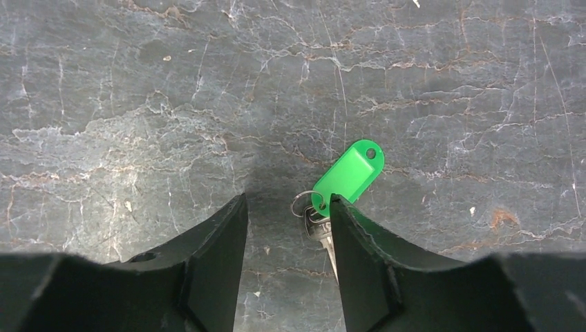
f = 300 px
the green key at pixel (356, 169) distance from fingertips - 4.2 centimetres
